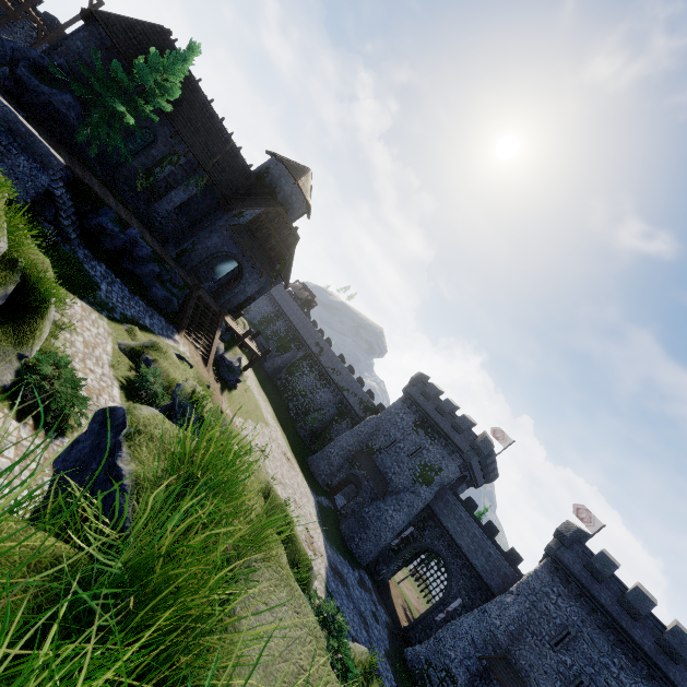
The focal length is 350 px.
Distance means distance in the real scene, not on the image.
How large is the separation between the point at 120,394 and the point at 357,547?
28882mm

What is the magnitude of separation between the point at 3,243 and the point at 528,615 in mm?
36533

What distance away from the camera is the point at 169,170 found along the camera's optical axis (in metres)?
25.3

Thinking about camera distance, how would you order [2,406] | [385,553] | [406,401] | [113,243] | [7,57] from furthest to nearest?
[406,401], [385,553], [7,57], [113,243], [2,406]

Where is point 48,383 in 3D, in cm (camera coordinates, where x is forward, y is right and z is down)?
(804, -676, 93)

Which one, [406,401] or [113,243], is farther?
[406,401]

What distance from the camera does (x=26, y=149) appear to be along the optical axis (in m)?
15.0

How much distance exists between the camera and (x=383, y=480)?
36.3 metres

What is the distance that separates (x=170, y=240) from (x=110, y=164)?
6063mm

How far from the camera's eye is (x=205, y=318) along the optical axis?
88.3 feet

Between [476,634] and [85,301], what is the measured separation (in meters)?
33.9

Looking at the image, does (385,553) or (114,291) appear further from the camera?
(385,553)

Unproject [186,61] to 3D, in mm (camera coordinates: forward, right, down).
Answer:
(20329, -9141, -16377)

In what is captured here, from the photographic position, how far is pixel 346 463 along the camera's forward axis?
3924cm

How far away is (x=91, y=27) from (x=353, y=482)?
41.2 meters

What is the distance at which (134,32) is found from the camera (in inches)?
827

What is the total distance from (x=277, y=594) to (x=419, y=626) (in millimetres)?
37069

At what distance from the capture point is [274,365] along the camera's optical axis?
5512 cm

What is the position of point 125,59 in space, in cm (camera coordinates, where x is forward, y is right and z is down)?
(2083, -1300, -1690)

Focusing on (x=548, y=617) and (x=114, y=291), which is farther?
(x=548, y=617)

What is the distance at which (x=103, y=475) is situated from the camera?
8.94ft

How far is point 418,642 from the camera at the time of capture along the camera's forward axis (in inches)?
1207

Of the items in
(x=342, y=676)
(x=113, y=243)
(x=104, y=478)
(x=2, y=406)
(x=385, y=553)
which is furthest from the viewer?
(x=385, y=553)
